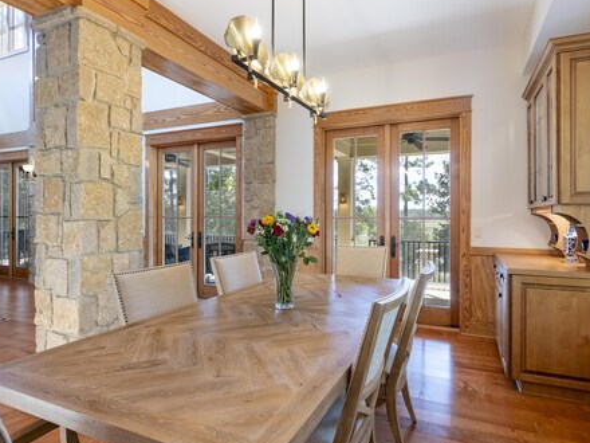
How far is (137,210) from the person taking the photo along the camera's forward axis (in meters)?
2.72

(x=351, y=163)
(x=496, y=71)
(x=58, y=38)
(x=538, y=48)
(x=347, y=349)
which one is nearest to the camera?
(x=347, y=349)

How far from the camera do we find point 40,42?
2522 mm

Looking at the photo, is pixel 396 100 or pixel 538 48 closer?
pixel 538 48

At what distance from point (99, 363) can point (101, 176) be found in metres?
1.54

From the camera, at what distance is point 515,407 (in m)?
2.21

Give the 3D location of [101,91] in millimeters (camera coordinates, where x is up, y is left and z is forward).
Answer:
(839, 1243, 2433)

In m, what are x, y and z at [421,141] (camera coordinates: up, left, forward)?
(0.89, -1.43, 3.90)

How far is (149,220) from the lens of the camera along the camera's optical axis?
5.53m

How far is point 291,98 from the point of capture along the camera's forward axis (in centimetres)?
223

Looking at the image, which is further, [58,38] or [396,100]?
[396,100]

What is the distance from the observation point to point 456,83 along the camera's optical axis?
144 inches

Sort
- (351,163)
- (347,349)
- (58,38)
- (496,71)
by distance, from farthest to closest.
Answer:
(351,163) → (496,71) → (58,38) → (347,349)

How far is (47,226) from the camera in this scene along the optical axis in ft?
8.00

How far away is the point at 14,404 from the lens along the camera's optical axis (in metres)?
1.06

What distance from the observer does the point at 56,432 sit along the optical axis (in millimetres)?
2151

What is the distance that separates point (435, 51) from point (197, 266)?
4043mm

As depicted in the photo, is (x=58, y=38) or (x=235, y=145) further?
(x=235, y=145)

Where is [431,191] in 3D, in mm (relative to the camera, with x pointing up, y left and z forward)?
(332, -1513, 3840)

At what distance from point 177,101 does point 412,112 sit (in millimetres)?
3226

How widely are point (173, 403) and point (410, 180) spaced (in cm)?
351

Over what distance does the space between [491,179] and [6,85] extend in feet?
28.7

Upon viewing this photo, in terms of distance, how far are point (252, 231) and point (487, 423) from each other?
180 centimetres
